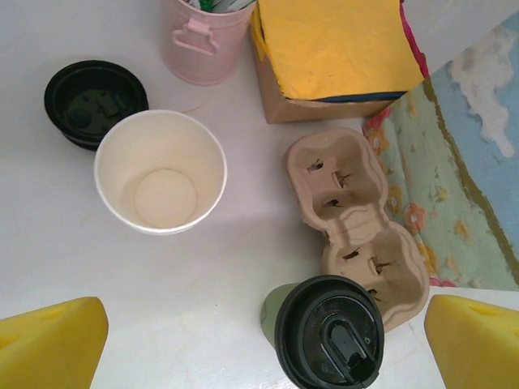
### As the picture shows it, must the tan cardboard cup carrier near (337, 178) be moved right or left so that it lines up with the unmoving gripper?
left

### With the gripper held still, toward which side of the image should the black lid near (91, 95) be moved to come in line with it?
right

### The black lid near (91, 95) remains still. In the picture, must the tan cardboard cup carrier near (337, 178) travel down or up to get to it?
up

